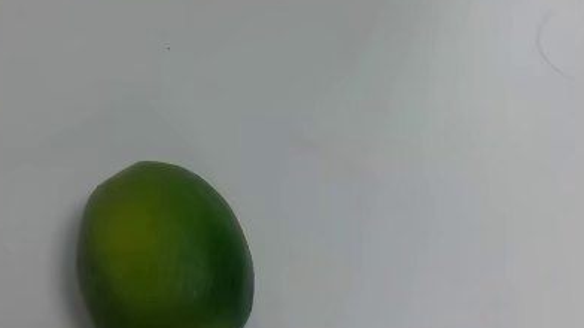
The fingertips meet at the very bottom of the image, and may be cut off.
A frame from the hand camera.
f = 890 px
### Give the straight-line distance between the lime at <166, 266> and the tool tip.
20.8 centimetres away.

